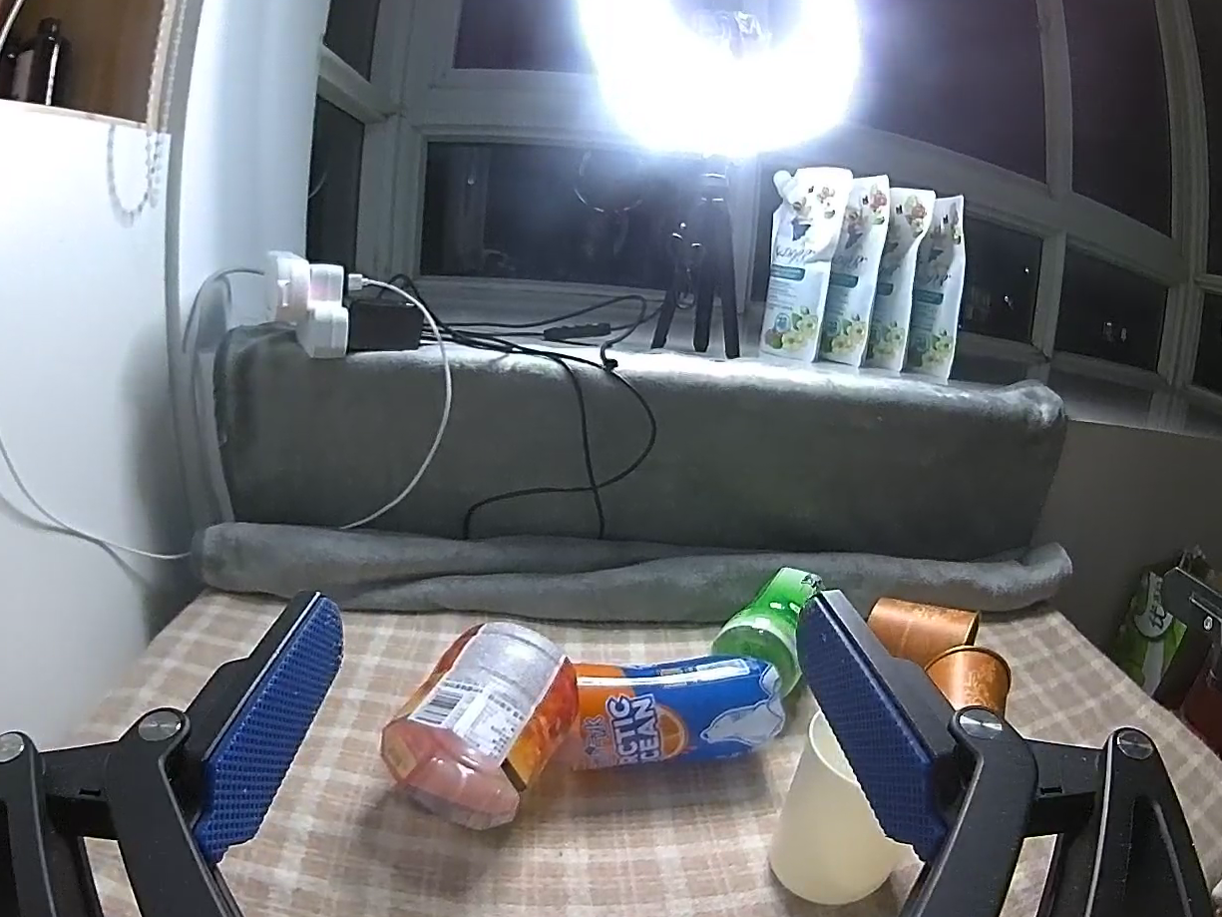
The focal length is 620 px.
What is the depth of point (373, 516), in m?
0.50
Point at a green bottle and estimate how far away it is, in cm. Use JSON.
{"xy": [761, 630], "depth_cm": 36.6}
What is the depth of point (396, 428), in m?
0.48
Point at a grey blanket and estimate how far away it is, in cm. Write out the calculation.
Pixel: (584, 581)
Edges: (631, 621), (633, 541)
Size in the image = √((633 − 631)² + (621 − 541)²) = 80 px
Physical size ≈ 6.6 cm
Distance from the camera = focal length × physical size ÷ size in the image = 620 × 6.6 ÷ 80 = 51.1 cm
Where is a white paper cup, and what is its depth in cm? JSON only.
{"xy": [833, 851], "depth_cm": 20.9}
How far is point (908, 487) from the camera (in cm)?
49.9
